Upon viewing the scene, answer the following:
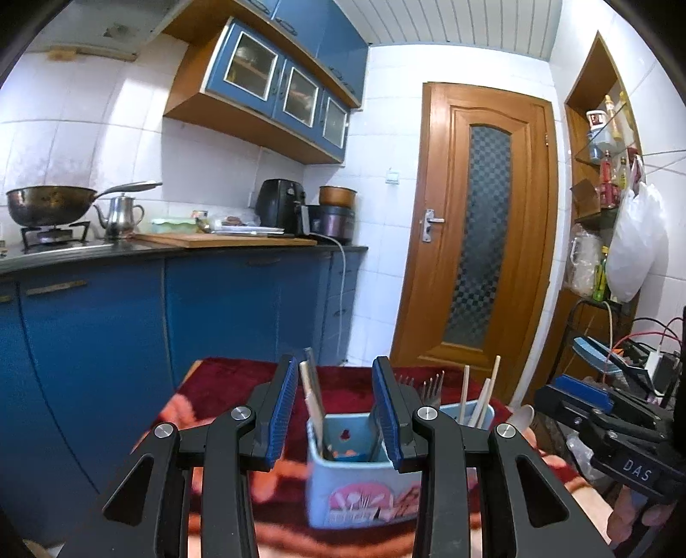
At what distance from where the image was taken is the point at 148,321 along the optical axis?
517 millimetres

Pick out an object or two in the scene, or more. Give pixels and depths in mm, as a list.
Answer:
- light blue divided utensil box (356,485): 164 mm
- wooden door (476,241): 1284 mm

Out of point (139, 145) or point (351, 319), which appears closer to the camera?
point (139, 145)

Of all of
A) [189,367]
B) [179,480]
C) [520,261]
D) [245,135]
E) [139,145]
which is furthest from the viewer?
[520,261]

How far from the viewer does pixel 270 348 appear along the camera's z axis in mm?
992

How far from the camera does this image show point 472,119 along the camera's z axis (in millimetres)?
1141

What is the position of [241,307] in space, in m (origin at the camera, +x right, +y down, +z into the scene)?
(-0.307, 0.043, 0.811)

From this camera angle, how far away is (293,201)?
119.5cm

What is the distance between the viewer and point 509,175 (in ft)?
3.739

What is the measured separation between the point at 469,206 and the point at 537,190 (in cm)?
45.2

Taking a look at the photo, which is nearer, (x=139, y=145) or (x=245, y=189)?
(x=139, y=145)

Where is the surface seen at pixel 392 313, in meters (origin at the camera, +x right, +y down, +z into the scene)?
(0.341, 0.121, 1.615)

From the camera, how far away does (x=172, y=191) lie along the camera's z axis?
0.924 meters

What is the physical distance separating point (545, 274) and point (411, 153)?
3.465 feet

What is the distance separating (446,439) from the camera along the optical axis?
0.210 feet

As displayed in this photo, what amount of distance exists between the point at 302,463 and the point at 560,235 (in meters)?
1.616

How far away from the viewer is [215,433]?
0.225ft

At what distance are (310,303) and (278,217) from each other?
42.1 centimetres
